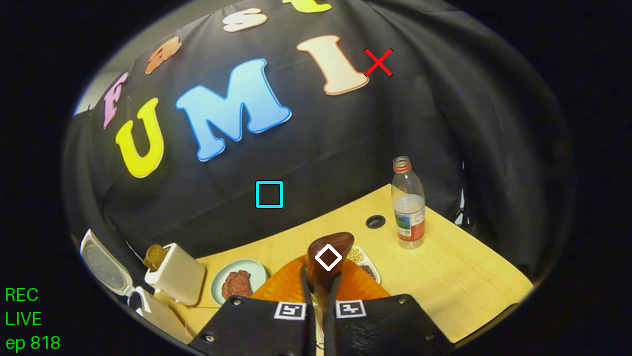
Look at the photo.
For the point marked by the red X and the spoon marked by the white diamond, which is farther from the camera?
point marked by the red X
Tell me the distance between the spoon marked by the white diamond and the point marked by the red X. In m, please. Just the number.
0.717
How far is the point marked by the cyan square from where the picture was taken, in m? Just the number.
0.568
